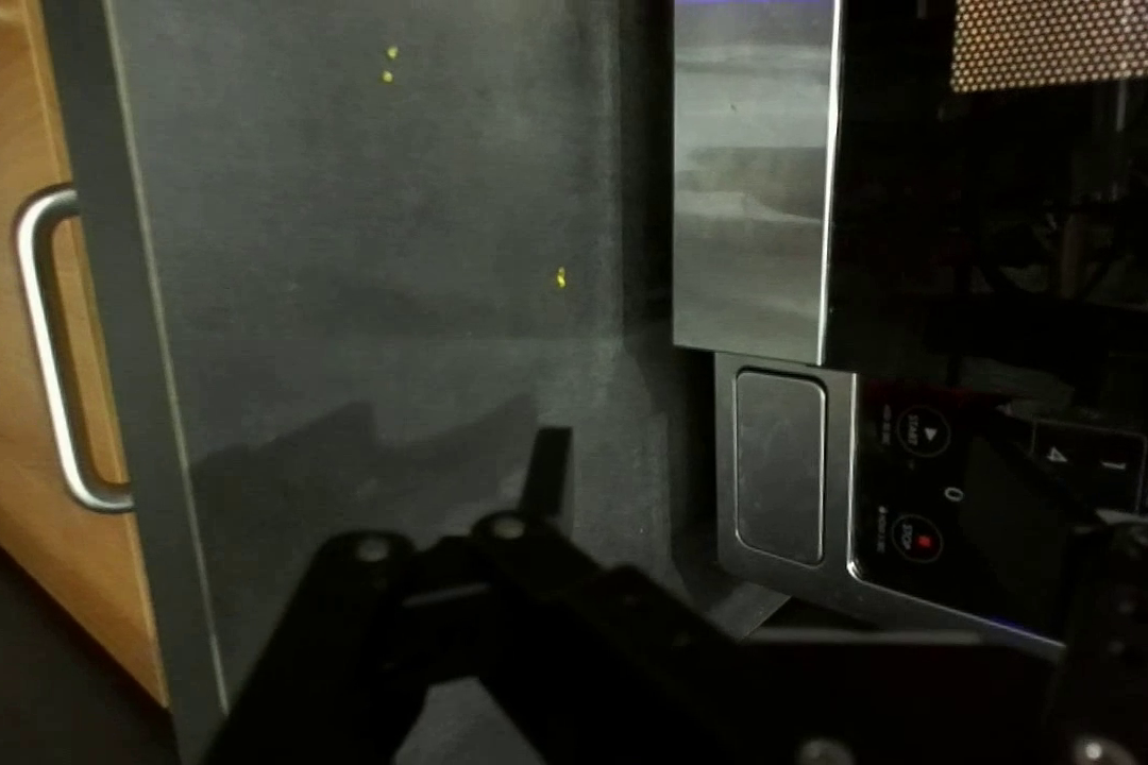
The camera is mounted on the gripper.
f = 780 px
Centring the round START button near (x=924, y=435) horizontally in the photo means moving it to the left.
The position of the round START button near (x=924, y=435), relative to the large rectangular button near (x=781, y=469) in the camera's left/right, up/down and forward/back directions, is 3.8 centimeters to the right, 1.4 centimeters up and 2.9 centimeters back.
